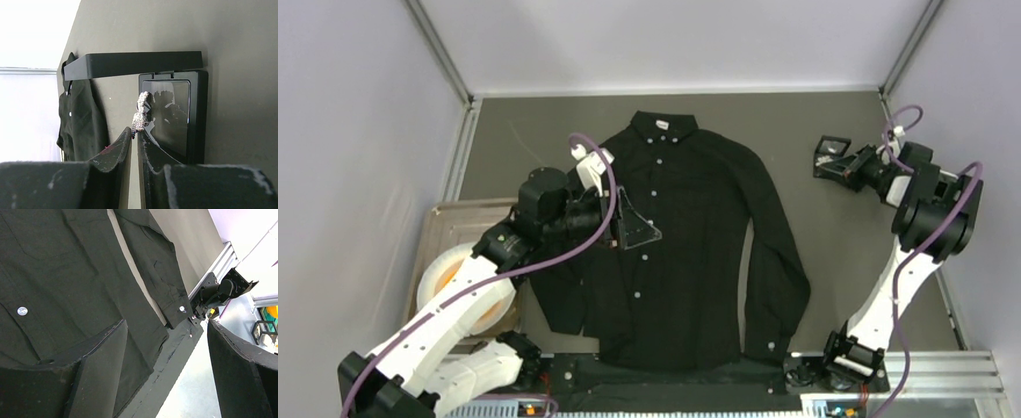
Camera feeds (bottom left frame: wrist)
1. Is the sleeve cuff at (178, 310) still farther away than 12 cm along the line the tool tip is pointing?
yes
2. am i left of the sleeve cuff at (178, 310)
yes
